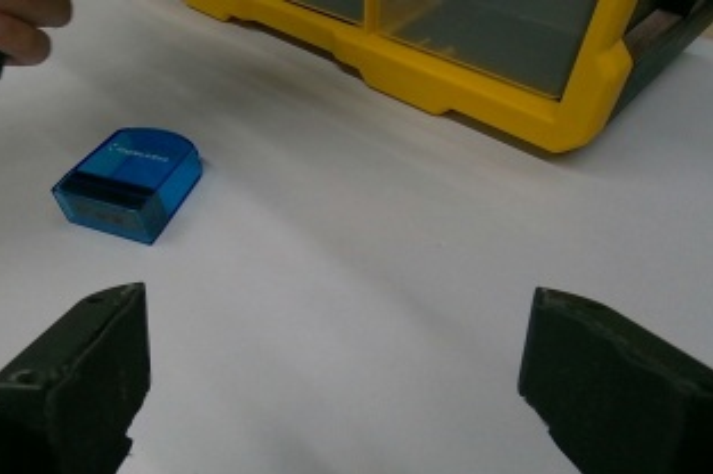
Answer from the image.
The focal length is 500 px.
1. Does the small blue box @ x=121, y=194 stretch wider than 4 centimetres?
Yes
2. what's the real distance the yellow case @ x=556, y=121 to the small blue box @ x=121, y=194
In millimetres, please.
Approximately 201 millimetres
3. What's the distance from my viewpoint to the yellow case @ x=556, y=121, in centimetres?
Approximately 22.4 centimetres
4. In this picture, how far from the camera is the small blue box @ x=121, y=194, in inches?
Approximately 8.9 inches
